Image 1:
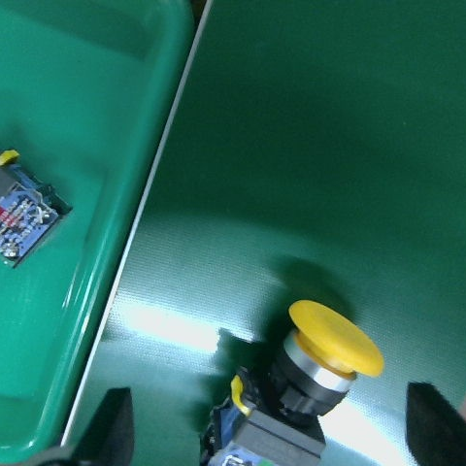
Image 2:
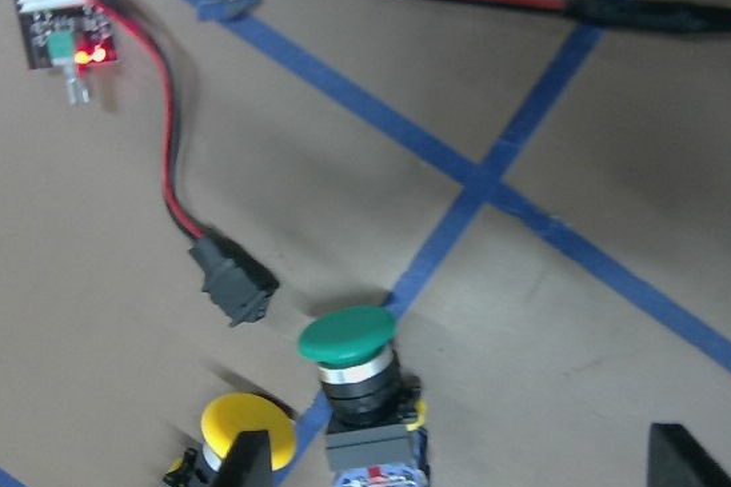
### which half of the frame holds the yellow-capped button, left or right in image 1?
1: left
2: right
2

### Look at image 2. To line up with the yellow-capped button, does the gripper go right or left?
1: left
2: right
1

